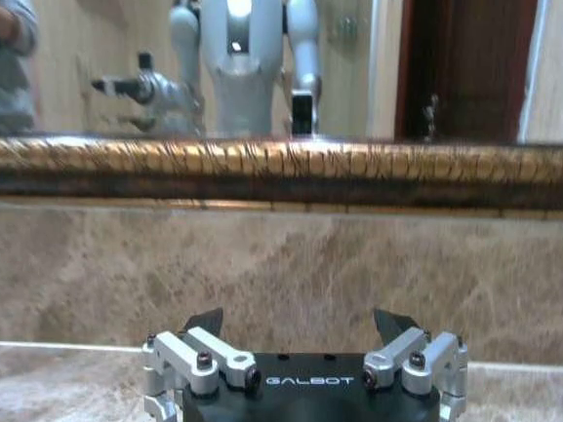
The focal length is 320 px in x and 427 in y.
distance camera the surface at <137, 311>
I'd estimate 0.347 metres.
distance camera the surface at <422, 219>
I'd estimate 0.316 metres.
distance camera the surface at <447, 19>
I'd estimate 1.122 metres.
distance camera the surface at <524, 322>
I'd estimate 0.330 metres.
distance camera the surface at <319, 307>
I'd estimate 0.337 metres.
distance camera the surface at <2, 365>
I'd estimate 0.330 metres.
